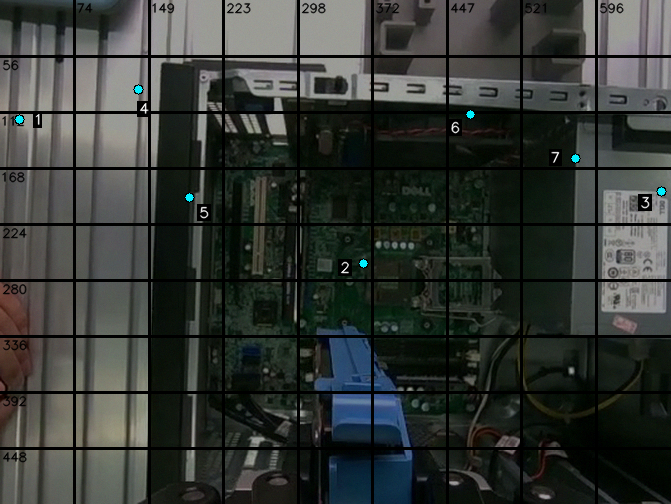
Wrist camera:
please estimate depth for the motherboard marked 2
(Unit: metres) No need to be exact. Its depth is about 0.45 metres.
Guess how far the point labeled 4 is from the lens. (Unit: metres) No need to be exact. 0.46 metres.
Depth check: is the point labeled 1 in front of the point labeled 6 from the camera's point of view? No.
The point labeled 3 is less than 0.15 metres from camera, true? No.
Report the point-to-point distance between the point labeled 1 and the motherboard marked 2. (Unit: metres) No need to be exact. Close to 0.35 metres.
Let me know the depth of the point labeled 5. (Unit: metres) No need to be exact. Its depth is about 0.29 metres.
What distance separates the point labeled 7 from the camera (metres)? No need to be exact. The point labeled 7 sits about 0.32 metres away.
